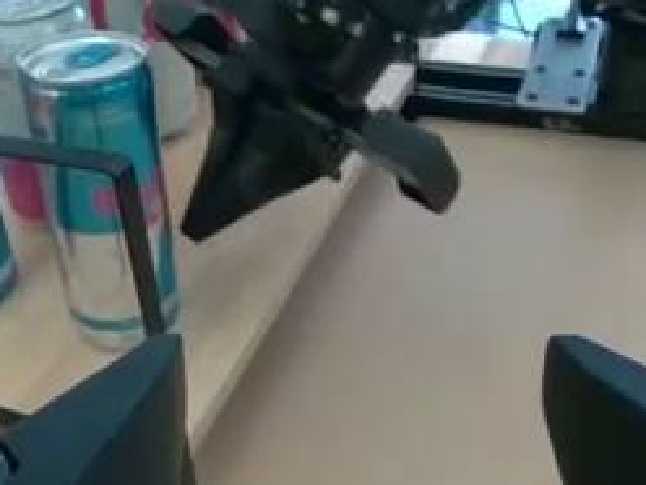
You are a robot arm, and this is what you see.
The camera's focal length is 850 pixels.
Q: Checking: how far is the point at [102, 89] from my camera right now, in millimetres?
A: 322
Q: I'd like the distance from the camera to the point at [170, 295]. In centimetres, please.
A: 38.9
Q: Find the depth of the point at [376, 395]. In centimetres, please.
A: 43.5
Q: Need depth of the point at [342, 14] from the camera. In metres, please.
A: 0.362
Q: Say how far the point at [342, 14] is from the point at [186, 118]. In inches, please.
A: 8.6
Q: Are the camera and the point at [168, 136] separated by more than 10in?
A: yes
